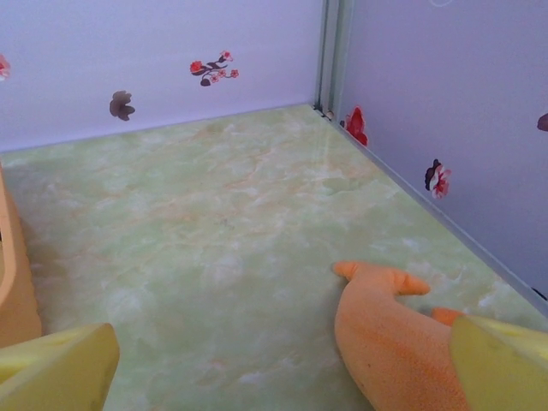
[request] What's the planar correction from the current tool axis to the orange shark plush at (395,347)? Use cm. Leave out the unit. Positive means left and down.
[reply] [-5.6, 5.7]
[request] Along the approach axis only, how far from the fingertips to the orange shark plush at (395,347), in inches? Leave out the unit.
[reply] 1.9
